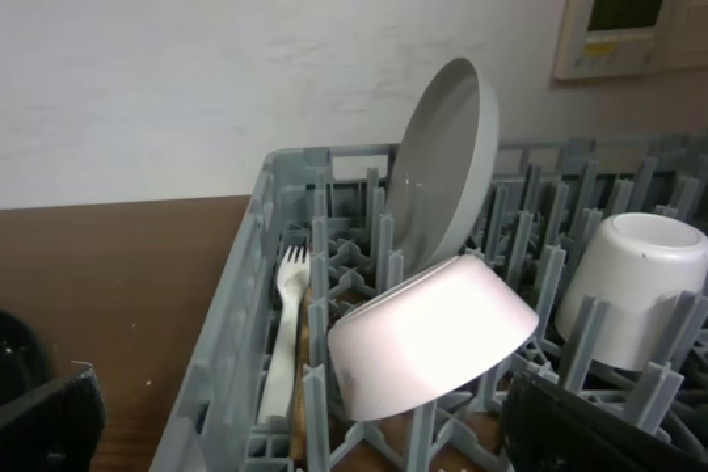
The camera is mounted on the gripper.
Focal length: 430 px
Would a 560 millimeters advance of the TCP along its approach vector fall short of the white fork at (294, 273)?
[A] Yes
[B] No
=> B
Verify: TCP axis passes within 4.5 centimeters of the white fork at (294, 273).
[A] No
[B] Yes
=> A
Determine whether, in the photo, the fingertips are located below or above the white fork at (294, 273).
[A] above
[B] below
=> B
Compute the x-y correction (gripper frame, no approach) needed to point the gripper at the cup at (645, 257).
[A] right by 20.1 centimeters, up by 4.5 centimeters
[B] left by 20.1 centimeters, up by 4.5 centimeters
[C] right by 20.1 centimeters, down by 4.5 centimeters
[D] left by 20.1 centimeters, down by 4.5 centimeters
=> C
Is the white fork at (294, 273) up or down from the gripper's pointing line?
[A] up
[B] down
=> B
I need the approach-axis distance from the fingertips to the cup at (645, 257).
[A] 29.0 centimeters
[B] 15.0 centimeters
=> B
